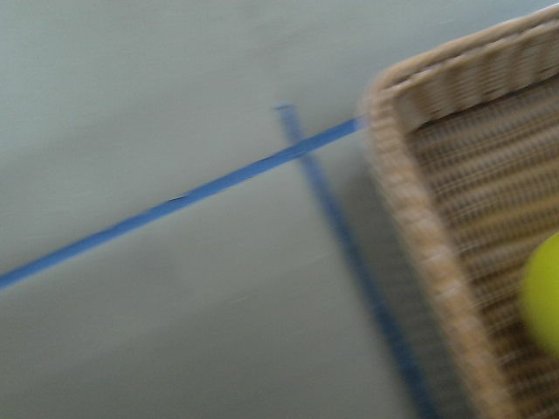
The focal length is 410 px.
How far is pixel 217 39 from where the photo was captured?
31.0 centimetres

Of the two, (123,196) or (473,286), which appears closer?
(473,286)

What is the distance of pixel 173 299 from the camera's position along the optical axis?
1.012 ft

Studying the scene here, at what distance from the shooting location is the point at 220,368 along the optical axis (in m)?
0.306

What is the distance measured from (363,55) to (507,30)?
9.9 centimetres

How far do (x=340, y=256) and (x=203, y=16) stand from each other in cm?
21.0

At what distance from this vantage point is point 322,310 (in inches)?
11.80

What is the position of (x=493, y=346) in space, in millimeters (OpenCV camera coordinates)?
(152, 95, 288)

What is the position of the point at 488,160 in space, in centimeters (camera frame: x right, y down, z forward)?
(15.1, -3.7, 29.4)

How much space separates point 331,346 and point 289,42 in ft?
0.755

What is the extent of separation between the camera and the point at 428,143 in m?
0.294

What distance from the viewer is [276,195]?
304mm

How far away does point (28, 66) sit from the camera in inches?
12.36

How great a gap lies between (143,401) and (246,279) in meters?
0.123

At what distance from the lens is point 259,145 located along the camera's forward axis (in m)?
0.307

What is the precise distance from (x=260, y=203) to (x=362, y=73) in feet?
0.409

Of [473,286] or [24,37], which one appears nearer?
[473,286]

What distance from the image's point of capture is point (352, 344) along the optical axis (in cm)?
29.7

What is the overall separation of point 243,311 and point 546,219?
0.232m

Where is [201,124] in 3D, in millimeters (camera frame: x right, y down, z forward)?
(-60, -67, 309)
